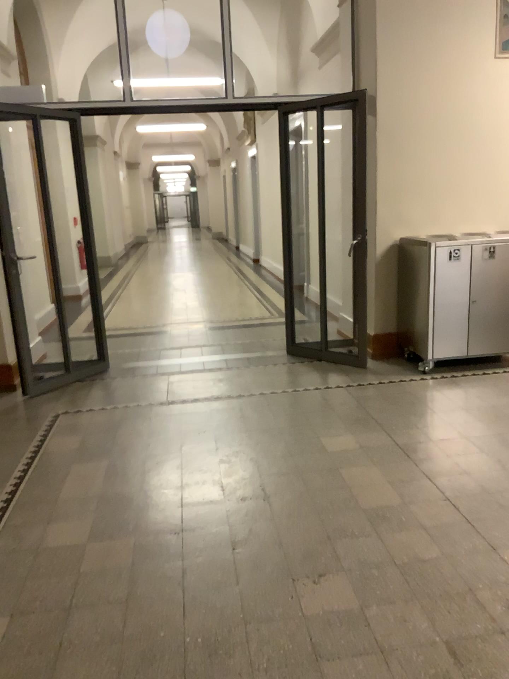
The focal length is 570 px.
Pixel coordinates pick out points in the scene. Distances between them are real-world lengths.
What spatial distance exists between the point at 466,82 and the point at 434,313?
1.87 meters

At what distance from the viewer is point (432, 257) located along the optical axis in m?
4.16

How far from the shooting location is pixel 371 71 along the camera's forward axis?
171 inches

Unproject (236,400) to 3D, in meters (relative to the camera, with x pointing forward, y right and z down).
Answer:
(3.96, -0.12, 0.48)

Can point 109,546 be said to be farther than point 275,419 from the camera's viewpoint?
No

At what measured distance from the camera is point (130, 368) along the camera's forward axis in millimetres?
4781

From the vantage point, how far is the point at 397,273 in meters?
4.68

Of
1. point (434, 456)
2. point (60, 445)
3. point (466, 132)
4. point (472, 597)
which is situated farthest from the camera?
point (466, 132)

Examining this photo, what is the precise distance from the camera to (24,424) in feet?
12.2

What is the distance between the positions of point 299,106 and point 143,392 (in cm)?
254

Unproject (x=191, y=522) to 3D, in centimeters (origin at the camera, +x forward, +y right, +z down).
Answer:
(248, -27, 83)

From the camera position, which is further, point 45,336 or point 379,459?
point 45,336

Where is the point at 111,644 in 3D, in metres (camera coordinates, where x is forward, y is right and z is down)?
(1.81, -0.45, 1.00)

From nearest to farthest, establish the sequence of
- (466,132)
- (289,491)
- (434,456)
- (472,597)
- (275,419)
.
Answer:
(472,597) → (289,491) → (434,456) → (275,419) → (466,132)

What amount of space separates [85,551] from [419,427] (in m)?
1.98

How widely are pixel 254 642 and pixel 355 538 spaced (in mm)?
660

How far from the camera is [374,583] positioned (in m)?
2.02

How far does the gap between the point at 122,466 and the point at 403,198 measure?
10.0ft

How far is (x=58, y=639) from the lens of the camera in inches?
72.8

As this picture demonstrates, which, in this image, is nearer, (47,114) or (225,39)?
(47,114)

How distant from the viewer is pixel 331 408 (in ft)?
12.2

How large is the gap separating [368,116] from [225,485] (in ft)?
10.0

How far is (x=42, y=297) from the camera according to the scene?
4324 mm
